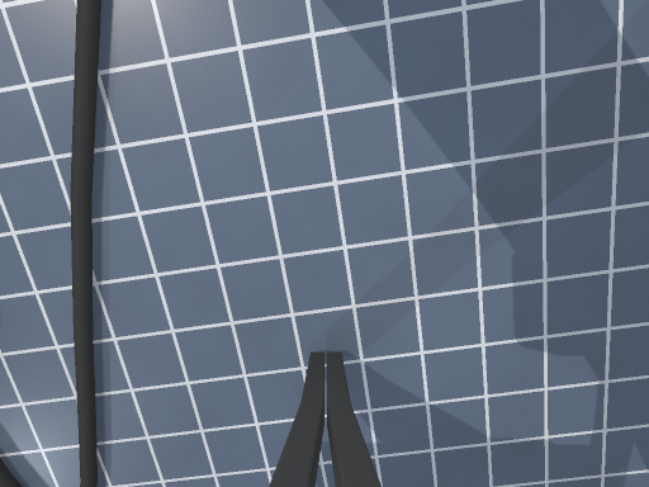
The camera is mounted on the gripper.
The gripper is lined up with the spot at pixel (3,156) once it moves 11 centimeters left and 8 centimeters up.
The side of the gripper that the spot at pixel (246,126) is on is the left.
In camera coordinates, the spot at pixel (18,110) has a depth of 14 centimeters.
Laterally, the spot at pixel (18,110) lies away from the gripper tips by 10 centimeters left.
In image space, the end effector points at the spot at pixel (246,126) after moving up.
